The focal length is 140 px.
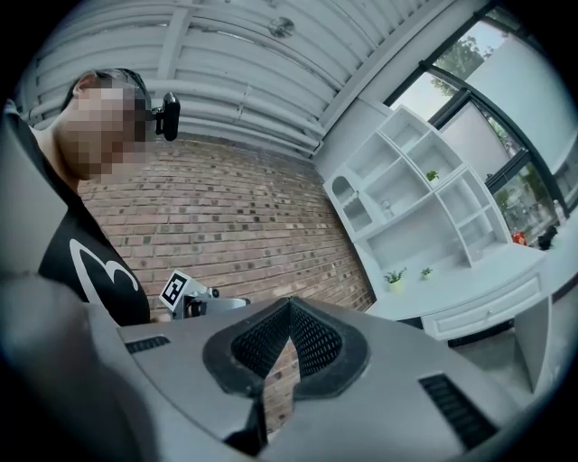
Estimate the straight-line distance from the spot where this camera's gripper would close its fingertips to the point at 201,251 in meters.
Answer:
0.660

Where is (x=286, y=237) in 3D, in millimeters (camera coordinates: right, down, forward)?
(-24, 41, 925)

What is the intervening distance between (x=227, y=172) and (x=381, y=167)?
1.330m

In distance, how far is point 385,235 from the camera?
1110 mm

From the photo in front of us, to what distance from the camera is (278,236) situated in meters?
0.895

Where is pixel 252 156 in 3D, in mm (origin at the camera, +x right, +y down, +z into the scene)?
(-370, -735, 1204)

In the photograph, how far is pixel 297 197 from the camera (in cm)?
121.9

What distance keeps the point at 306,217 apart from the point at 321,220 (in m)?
0.178

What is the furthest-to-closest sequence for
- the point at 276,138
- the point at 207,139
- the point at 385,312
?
the point at 276,138 > the point at 207,139 > the point at 385,312

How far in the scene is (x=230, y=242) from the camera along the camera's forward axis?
0.706m

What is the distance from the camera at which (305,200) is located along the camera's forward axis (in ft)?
4.134

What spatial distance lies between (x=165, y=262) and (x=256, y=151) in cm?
130.3

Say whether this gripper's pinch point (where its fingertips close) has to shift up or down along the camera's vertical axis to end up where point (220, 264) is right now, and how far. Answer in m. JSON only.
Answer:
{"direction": "down", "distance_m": 0.112}

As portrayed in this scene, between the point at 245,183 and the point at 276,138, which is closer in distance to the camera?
the point at 245,183

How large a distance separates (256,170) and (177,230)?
2.662 ft

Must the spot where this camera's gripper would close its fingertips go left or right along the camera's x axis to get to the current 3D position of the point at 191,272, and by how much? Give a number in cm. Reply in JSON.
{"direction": "left", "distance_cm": 44.9}

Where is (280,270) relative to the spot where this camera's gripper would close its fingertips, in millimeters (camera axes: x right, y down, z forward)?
(-51, 174, 674)

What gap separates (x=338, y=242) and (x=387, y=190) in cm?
64.3

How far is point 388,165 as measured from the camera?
38.98 inches

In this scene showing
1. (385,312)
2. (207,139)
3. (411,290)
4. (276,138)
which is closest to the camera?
(385,312)

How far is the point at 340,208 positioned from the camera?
3.842ft

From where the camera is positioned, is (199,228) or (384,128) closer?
(199,228)

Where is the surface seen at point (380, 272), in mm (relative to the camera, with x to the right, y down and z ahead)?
(826, 370, 1087)

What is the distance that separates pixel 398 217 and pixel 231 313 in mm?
1123

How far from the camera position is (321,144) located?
5.029 feet

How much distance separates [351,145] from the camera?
4.446 feet
